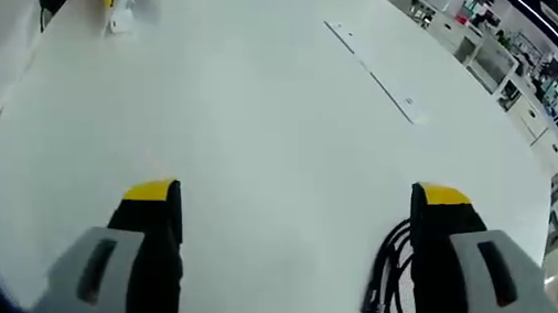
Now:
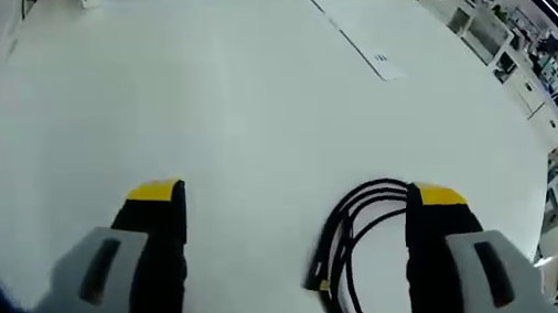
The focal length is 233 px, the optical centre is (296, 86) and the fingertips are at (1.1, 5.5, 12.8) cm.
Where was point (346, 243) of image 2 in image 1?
[394, 273]
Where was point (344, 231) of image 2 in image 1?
[392, 263]
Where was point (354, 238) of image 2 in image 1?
[400, 268]
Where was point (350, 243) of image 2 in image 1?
[397, 272]
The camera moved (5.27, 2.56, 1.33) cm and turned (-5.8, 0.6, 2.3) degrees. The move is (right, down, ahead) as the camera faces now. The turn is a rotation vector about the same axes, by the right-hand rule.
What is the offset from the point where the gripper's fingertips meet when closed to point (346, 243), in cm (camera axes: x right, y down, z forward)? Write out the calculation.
In image 1: (394, 273)
Lens distortion: too large to triangulate
Estimated depth ~ 14.1 cm
Right of the camera ~ 3.8 cm
Down from the camera ~ 11.7 cm
From the fingertips = (right, down, depth) - fingertips = (3.8, 11.7, 14.1) - (1.1, 5.5, 12.8) = (2.7, 6.2, 1.3) cm
Between the fingers? no
